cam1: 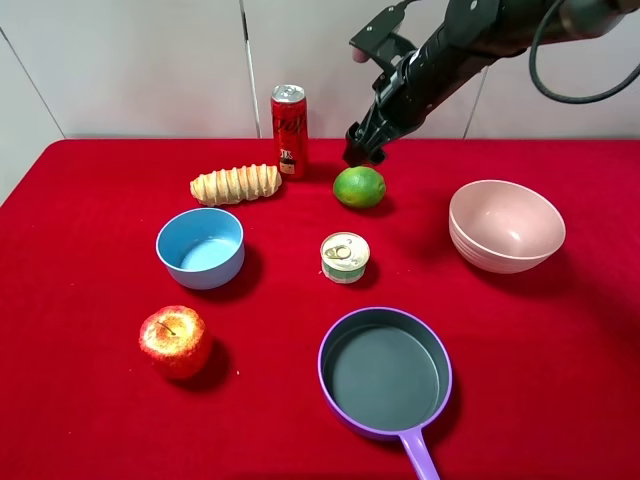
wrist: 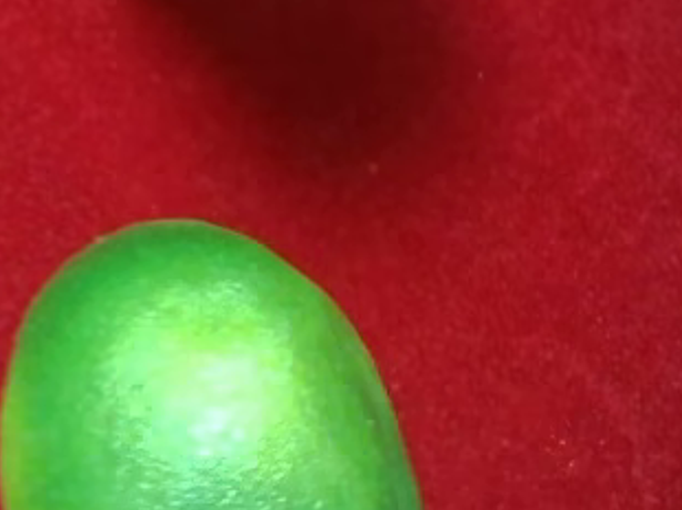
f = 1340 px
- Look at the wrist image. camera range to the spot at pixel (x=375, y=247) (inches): 10.3
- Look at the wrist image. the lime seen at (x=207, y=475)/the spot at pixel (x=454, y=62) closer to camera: lime seen at (x=207, y=475)
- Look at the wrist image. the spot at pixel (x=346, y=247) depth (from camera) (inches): 10.3
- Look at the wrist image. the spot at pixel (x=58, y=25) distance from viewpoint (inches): 10.0
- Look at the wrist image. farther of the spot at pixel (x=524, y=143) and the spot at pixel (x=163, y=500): spot at pixel (x=524, y=143)
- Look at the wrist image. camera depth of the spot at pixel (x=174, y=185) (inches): 10.0
